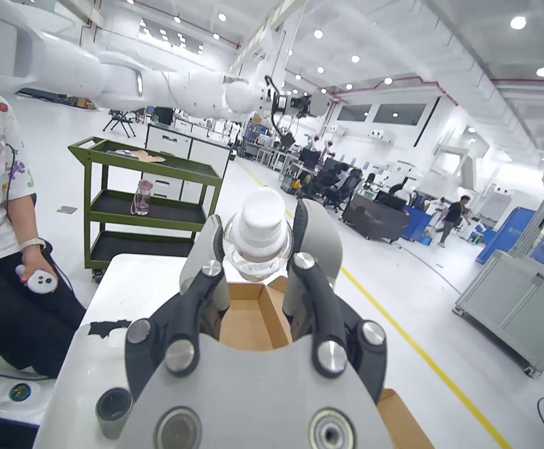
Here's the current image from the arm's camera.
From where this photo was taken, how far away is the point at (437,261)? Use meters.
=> ~3.36 meters.
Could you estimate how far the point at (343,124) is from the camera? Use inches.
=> ~259 inches.
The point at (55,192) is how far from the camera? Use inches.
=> ~69 inches.
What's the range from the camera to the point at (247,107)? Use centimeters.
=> ~56 centimeters.
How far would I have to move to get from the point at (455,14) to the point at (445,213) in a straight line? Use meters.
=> ~3.73 meters.
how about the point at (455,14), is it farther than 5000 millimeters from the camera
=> No.
